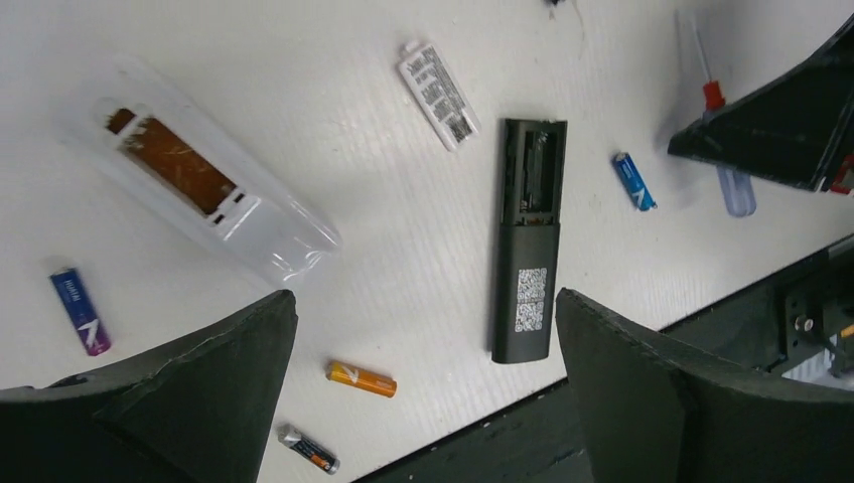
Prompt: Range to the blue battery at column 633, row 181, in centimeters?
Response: Approx. 27.9 centimeters

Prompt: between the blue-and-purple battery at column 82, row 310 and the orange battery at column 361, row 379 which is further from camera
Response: The orange battery

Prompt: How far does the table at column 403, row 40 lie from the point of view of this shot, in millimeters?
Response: Approx. 225 millimeters

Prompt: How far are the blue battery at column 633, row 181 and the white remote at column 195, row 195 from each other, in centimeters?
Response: Approx. 25.1 centimeters

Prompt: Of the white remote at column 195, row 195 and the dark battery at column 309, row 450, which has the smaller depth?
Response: The white remote

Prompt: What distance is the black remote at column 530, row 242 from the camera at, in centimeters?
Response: Approx. 26.0 centimeters

